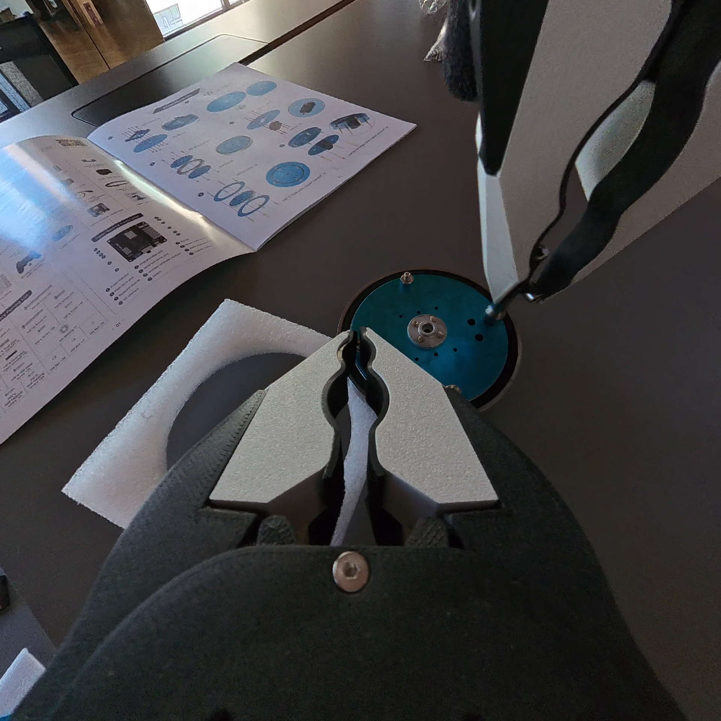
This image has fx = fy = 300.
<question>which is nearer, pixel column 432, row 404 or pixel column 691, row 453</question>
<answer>I'd say pixel column 432, row 404.</answer>
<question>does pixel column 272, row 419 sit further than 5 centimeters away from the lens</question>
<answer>Yes</answer>
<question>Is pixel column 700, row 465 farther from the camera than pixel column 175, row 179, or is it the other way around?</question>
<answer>Pixel column 175, row 179 lies farther out.</answer>
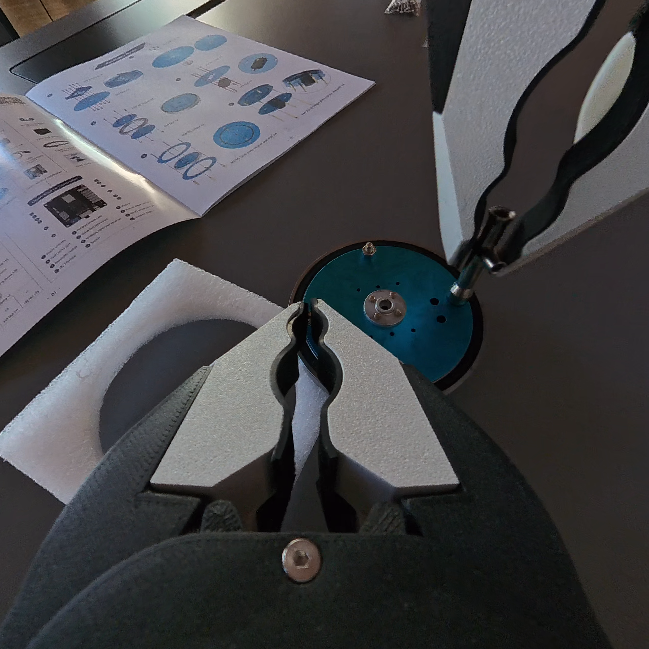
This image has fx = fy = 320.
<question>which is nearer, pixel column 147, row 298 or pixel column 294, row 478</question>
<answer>I'd say pixel column 294, row 478.</answer>
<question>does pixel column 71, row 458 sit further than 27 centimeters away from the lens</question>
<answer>No</answer>
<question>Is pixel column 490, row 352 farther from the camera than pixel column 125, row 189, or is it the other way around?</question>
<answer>Pixel column 125, row 189 lies farther out.</answer>
